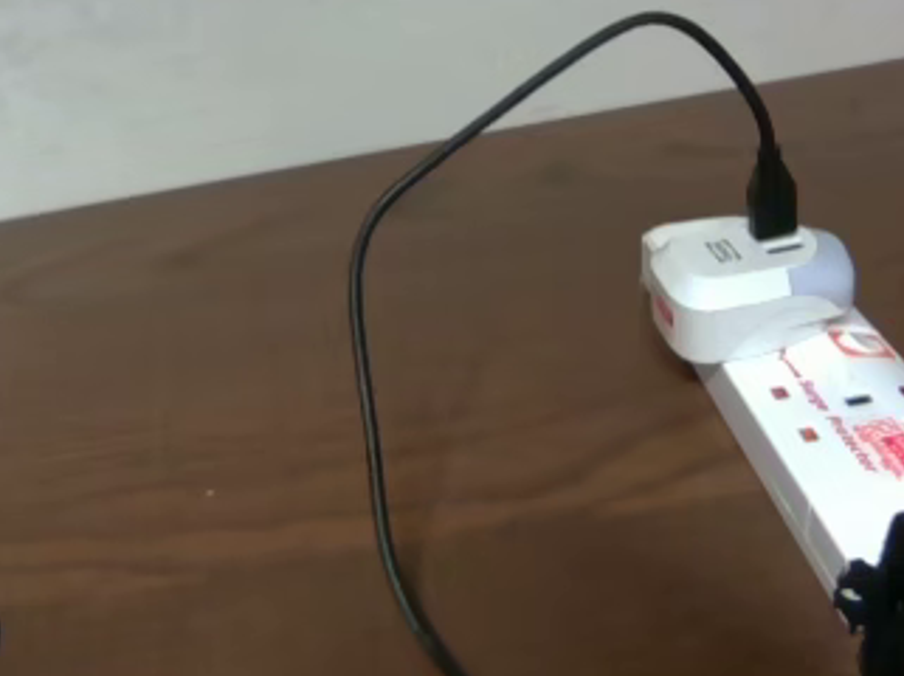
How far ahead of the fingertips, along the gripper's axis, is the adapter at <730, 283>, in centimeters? 22.5 centimeters
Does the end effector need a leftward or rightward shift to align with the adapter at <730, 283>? right
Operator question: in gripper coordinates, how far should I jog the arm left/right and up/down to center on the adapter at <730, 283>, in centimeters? 11.9 centimeters right, 6.5 centimeters down
